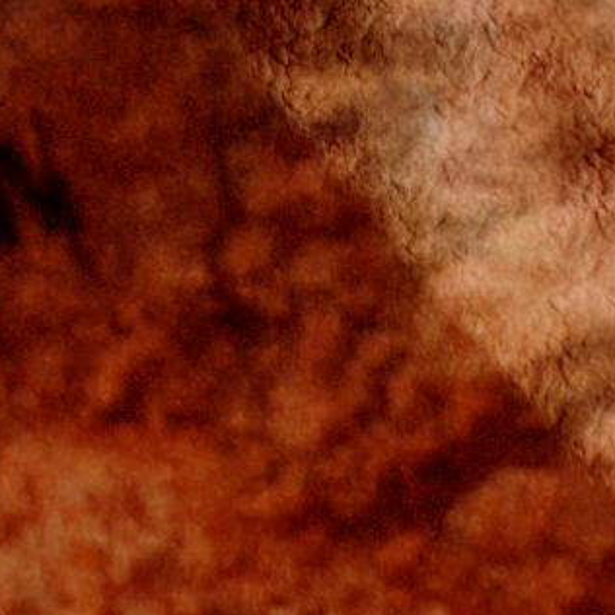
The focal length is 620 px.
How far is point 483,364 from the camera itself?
187cm

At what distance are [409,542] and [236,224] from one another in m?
1.12

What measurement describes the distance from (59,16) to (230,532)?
5.50 feet

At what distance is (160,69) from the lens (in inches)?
71.7

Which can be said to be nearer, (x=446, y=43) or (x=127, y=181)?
(x=446, y=43)

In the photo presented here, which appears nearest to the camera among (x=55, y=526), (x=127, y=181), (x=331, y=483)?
(x=127, y=181)

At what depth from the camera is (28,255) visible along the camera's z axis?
2.06 meters

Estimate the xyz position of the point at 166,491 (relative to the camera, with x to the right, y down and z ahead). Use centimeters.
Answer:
(-43, 56, 218)

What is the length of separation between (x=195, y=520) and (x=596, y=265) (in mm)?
1512

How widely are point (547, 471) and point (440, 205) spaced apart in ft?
2.86

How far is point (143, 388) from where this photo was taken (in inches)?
82.9

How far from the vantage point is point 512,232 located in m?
1.85

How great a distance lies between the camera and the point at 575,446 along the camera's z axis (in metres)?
1.89

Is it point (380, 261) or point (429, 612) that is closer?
point (380, 261)

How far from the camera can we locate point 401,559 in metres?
2.09

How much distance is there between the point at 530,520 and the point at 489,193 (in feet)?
3.32

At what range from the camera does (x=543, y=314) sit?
1.86m

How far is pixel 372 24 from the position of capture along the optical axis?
1.79 metres

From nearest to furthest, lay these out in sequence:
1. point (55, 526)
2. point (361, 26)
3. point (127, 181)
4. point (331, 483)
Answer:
point (361, 26)
point (127, 181)
point (331, 483)
point (55, 526)

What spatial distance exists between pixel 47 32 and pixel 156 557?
1683mm

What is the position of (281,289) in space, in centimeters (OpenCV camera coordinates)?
(-7, -7, 193)

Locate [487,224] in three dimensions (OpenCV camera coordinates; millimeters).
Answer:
(556, -257, 1839)

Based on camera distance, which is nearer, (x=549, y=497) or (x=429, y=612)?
(x=549, y=497)
